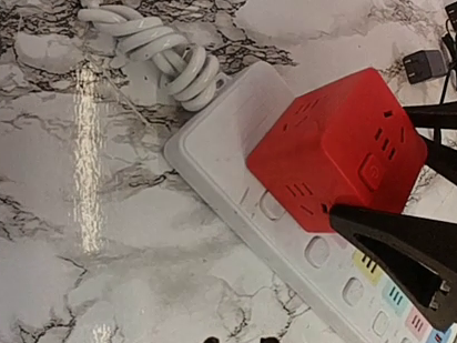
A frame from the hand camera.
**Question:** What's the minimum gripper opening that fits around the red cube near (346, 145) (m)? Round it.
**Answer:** 0.08 metres.

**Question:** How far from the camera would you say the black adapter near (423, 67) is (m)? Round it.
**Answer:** 0.31 metres.

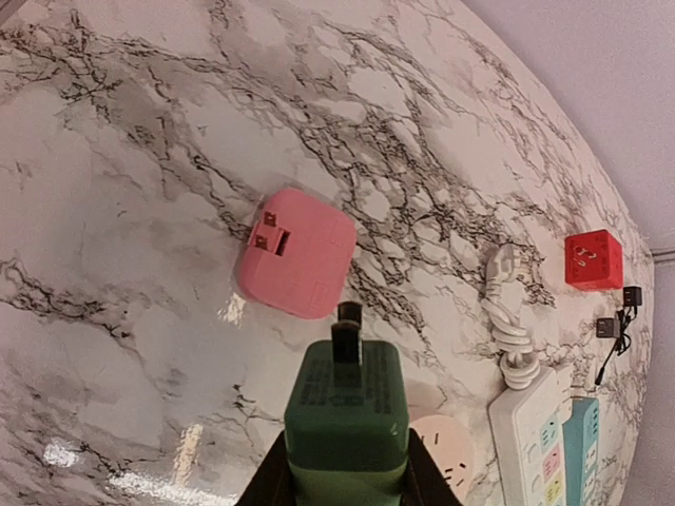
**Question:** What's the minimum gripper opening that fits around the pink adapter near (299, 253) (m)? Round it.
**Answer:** 0.06 metres.

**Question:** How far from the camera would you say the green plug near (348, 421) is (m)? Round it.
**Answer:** 0.07 metres.

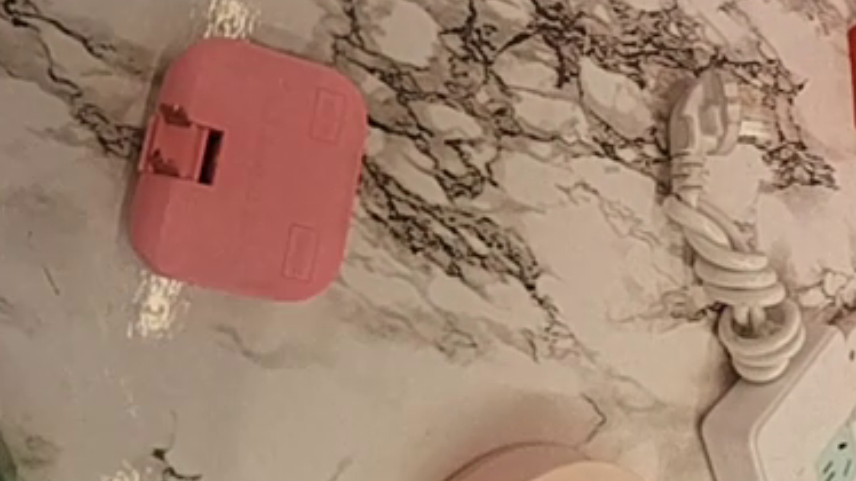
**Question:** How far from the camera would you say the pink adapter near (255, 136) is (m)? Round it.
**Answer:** 0.20 metres.

